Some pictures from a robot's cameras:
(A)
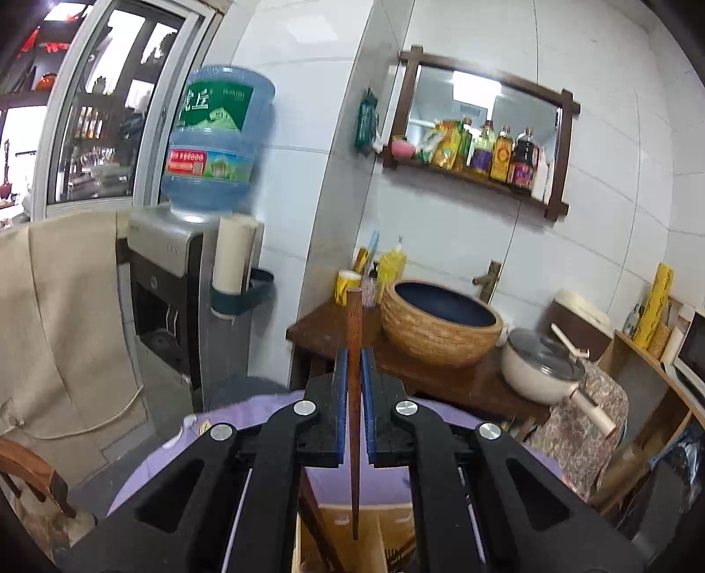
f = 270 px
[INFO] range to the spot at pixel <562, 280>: 853 mm
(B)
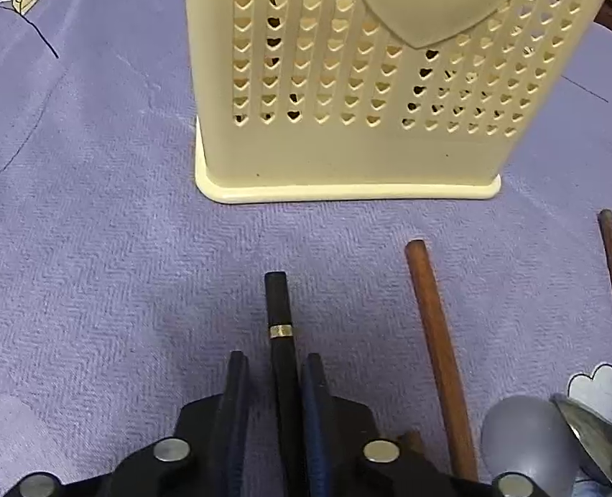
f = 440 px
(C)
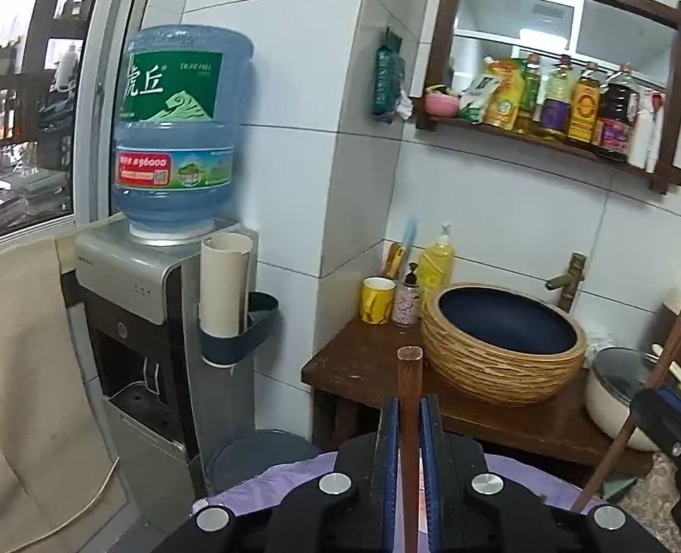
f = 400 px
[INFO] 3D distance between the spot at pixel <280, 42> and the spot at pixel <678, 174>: 1012 mm
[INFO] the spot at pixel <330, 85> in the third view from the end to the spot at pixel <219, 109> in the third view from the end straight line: 305 mm
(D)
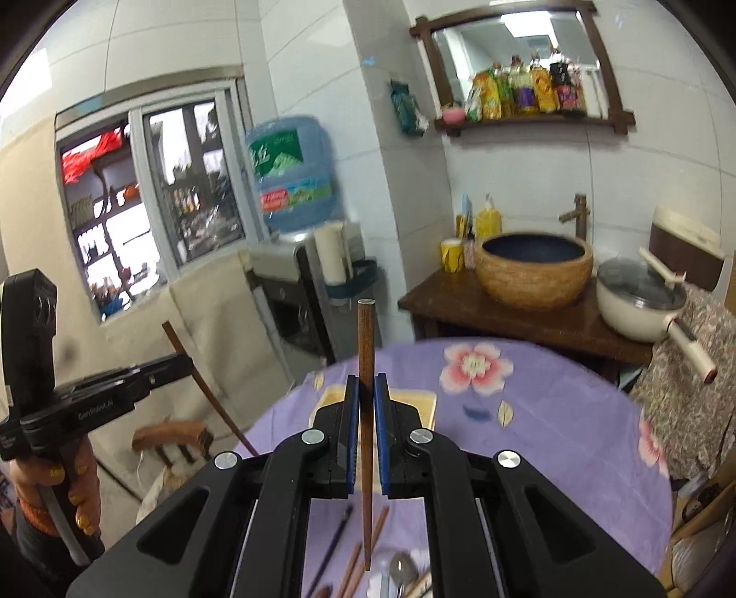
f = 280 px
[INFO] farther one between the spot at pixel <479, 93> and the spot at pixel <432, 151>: the spot at pixel <432, 151>
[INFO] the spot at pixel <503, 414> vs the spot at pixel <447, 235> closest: the spot at pixel <503, 414>
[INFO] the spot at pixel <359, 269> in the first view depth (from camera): 1037 mm
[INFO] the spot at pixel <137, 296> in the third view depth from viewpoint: 655 mm
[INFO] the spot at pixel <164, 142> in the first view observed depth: 618 mm
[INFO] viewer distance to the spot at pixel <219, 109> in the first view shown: 476 mm
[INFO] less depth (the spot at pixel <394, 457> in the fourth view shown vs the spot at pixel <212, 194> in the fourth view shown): the spot at pixel <394, 457> in the fourth view shown
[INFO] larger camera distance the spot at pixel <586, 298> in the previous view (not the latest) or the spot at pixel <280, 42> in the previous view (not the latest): the spot at pixel <586, 298> in the previous view (not the latest)
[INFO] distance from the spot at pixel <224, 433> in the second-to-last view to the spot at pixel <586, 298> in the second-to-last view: 1040 mm
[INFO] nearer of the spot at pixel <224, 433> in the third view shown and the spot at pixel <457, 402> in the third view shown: the spot at pixel <457, 402> in the third view shown
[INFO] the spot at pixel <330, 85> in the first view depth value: 593 mm
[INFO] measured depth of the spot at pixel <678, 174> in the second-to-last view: 729 mm
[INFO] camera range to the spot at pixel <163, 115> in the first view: 565 mm
